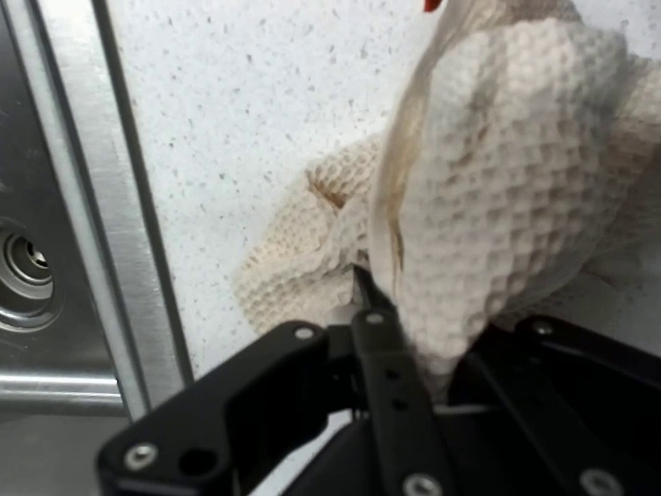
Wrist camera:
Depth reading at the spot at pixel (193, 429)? approx. 8.7 centimetres
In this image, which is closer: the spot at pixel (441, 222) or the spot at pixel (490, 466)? the spot at pixel (490, 466)
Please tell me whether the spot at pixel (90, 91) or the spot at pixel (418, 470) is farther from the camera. the spot at pixel (90, 91)
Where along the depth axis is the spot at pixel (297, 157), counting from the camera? approx. 22.4 centimetres
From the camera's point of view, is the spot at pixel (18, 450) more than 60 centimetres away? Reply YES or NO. NO
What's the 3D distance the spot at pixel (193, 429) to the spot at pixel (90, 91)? approx. 18.8 centimetres
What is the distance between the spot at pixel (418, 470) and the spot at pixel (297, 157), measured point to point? approx. 16.9 centimetres
